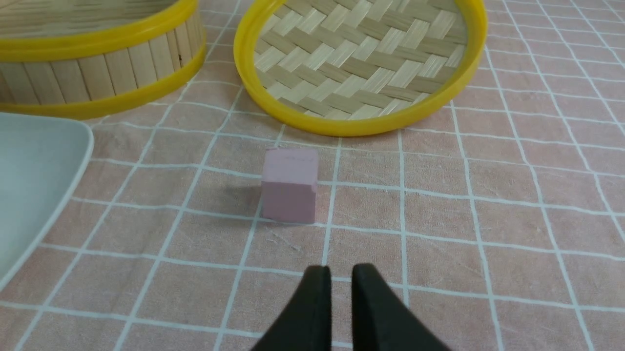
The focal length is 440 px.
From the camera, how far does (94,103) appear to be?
362 millimetres

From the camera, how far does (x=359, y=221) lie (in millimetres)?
292

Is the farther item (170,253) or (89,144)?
(89,144)

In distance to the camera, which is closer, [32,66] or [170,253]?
[170,253]

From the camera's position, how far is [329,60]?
0.424m

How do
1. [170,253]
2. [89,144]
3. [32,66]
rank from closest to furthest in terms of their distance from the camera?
[170,253]
[89,144]
[32,66]

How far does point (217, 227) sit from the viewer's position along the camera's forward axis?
0.284 metres

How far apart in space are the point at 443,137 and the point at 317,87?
4.70 inches

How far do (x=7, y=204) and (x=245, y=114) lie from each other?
181mm

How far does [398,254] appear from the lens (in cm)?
27.2

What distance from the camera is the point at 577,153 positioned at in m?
0.355

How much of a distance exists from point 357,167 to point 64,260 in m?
0.199

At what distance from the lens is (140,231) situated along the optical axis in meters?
0.279

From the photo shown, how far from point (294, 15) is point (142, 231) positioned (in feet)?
0.940

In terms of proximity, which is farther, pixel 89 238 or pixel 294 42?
pixel 294 42

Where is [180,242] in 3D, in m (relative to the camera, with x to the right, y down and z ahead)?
(-0.087, 0.036, 0.274)

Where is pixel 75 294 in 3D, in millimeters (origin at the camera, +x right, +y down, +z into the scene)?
(-135, 61, 244)

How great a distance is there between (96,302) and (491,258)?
0.229 meters

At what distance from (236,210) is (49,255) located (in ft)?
0.366

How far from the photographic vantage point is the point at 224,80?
41.8 centimetres

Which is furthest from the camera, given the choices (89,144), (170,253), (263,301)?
(89,144)

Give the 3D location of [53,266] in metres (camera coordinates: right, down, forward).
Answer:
(-0.155, 0.048, 0.257)

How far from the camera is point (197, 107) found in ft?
1.255
